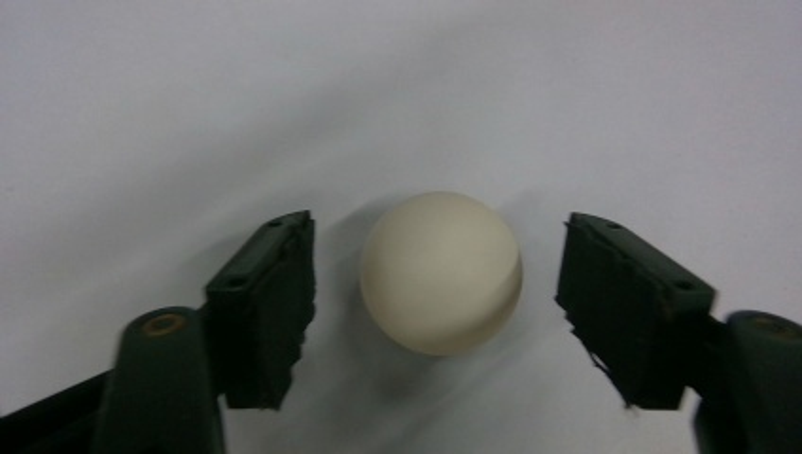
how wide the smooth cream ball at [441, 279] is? That'd be about 37 mm.
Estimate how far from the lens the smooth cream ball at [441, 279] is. Approximately 89 mm.
